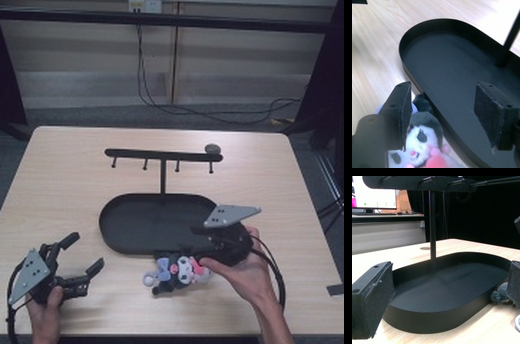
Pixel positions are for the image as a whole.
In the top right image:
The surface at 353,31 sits 32.5 centimeters from the camera.
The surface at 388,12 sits 36.7 centimeters from the camera.
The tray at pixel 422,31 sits 30.9 centimeters from the camera.
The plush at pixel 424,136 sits 15.0 centimeters from the camera.
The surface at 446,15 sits 36.6 centimeters from the camera.
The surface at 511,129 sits 7.2 centimeters from the camera.
